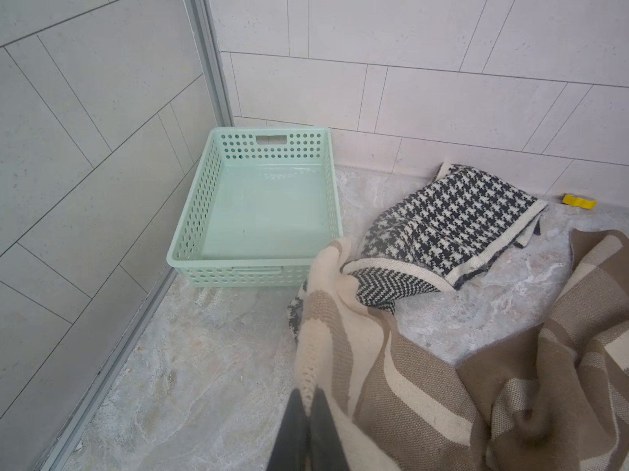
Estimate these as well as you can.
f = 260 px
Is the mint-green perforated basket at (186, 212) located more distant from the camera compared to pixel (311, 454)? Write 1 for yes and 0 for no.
1
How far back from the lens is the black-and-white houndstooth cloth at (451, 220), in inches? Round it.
Depth: 20 in.
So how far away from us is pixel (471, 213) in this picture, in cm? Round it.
It's about 50 cm away.
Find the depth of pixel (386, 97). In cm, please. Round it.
The camera is 51 cm from pixel (386, 97).
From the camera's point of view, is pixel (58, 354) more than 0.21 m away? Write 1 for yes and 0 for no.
1
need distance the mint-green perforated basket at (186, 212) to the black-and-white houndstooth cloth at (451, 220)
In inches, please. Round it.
Approximately 18 in.
